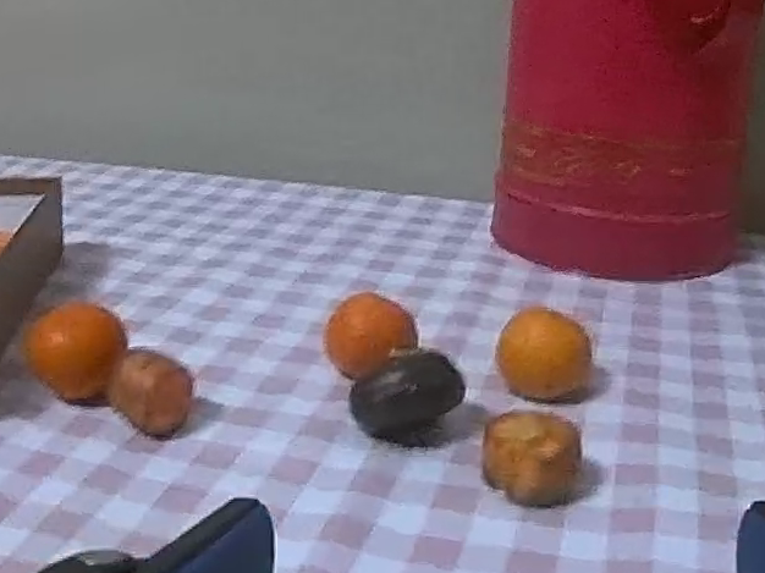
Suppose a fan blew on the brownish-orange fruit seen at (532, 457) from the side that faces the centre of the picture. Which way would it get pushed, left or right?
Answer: right
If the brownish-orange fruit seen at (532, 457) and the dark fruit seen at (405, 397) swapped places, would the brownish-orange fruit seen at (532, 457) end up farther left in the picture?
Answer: yes
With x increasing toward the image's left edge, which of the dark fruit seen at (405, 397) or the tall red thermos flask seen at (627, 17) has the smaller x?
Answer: the tall red thermos flask
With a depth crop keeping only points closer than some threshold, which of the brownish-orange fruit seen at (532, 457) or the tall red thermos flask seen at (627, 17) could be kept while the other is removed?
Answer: the brownish-orange fruit
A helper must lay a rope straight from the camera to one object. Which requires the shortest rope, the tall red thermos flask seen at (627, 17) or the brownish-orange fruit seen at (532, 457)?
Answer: the brownish-orange fruit
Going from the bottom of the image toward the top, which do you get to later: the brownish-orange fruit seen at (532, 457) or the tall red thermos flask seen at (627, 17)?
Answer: the tall red thermos flask
